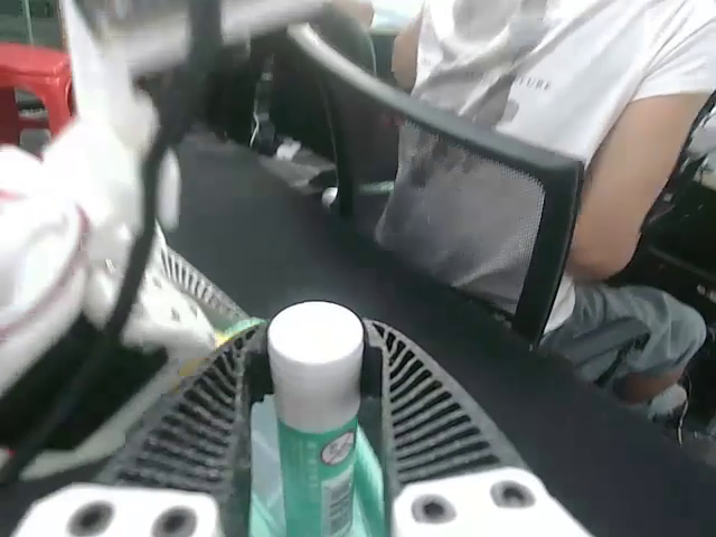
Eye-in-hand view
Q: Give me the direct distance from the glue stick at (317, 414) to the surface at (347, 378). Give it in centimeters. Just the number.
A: 1.4
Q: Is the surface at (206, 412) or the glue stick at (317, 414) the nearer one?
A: surface at (206, 412)
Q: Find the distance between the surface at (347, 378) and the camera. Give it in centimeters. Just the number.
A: 12.2
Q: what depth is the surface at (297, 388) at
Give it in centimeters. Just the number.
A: 12.0
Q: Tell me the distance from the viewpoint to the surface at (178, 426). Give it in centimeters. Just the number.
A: 9.1
